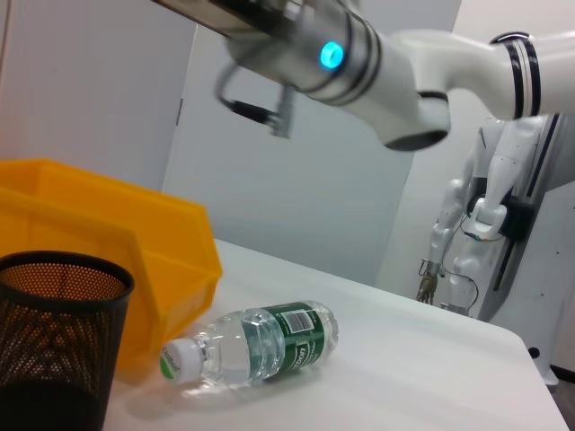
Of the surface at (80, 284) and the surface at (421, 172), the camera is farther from the surface at (421, 172).
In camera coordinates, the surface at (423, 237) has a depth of 101.6 inches.
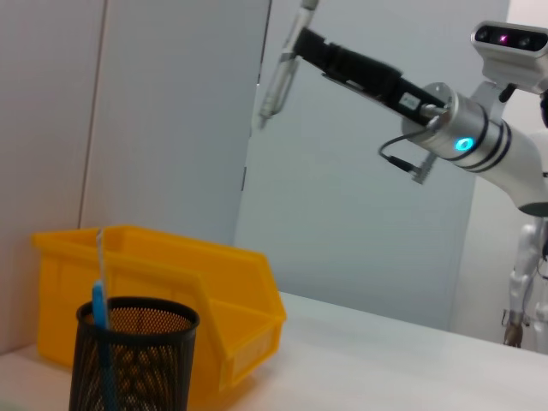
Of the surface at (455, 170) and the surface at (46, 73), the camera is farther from the surface at (455, 170).
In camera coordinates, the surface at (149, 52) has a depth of 24.9 inches.
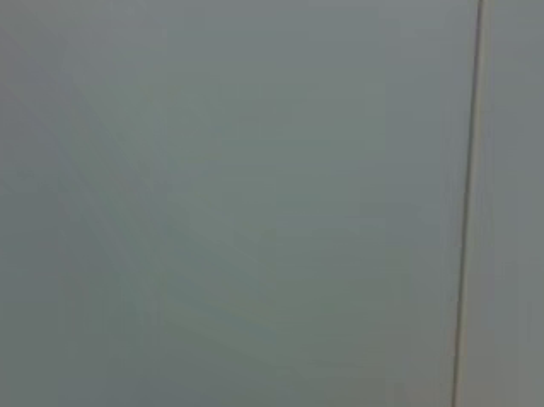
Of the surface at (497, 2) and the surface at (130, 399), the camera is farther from the surface at (497, 2).
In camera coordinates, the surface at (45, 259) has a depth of 17.6 inches.
